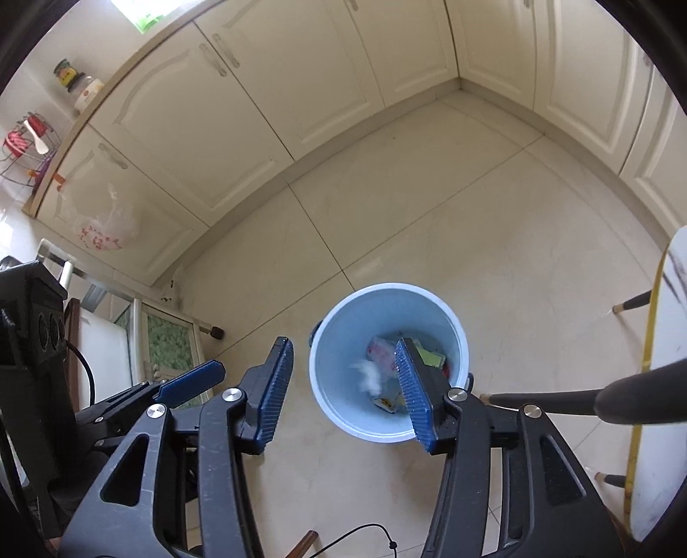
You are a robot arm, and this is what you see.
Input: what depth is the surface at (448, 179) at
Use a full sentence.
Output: Relative to the camera, the surface at (448, 179) sits at a depth of 73.6 centimetres.
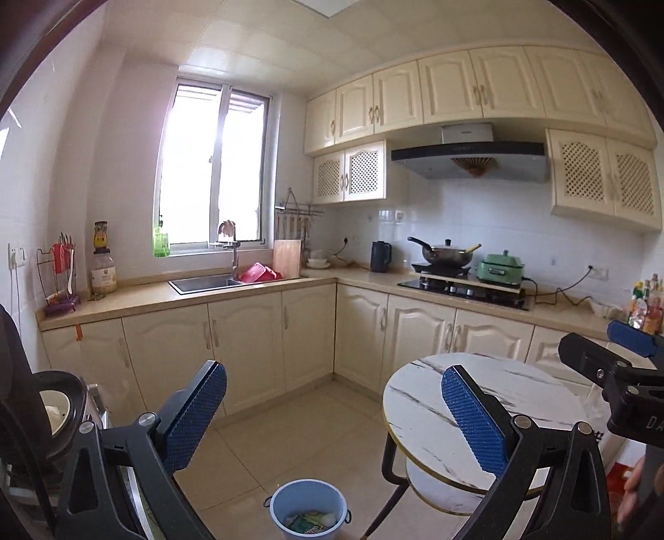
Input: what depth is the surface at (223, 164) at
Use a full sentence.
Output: Relative to the camera, the surface at (223, 164) sits at a depth of 170.5 centimetres.
